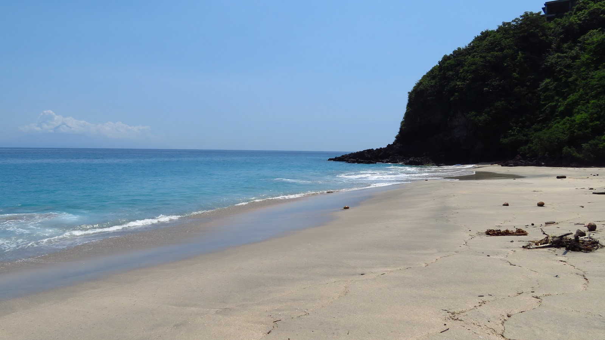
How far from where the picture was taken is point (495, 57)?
39219 millimetres

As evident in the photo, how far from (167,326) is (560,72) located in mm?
41571

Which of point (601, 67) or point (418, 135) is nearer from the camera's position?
point (601, 67)

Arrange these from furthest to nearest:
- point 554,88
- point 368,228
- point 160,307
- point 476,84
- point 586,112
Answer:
point 476,84 > point 554,88 > point 586,112 > point 368,228 > point 160,307

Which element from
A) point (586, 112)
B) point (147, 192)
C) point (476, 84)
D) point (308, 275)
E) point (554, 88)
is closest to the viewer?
point (308, 275)

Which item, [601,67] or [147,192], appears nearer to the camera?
[147,192]

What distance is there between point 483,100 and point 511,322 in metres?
41.4

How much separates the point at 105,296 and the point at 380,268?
138 inches

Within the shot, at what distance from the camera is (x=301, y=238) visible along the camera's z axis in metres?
7.67

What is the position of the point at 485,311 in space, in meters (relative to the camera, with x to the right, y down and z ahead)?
(1.62, 1.25, 3.22)

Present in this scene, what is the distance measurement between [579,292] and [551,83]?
38.7m

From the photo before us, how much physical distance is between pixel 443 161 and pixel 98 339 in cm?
4545

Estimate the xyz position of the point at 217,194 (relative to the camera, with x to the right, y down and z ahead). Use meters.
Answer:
(-3.97, 1.14, 17.05)

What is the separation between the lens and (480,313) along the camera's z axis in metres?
3.19

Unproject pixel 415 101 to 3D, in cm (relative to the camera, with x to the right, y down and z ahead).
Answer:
(1562, -947, 5019)

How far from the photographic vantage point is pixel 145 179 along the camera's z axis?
2620cm

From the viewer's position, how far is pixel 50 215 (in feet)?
37.7

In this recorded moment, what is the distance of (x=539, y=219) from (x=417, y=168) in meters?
33.4

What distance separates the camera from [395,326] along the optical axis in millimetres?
3062

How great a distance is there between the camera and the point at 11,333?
3553 millimetres

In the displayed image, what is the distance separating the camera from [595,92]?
86.3ft

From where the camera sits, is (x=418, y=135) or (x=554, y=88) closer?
(x=554, y=88)

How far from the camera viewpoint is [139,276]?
5375 millimetres
